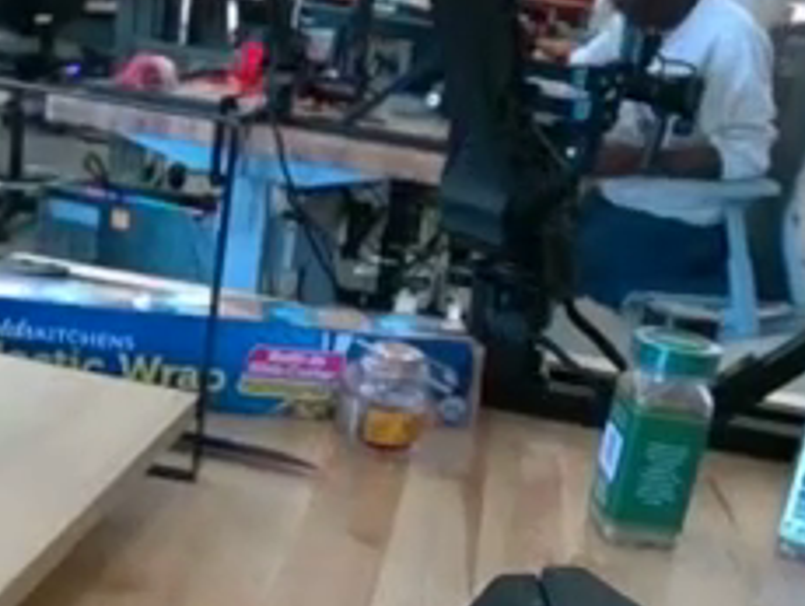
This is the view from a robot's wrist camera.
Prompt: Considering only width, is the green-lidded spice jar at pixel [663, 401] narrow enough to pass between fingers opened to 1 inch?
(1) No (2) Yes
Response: (1) No

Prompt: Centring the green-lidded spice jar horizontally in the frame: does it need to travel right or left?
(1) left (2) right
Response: (1) left

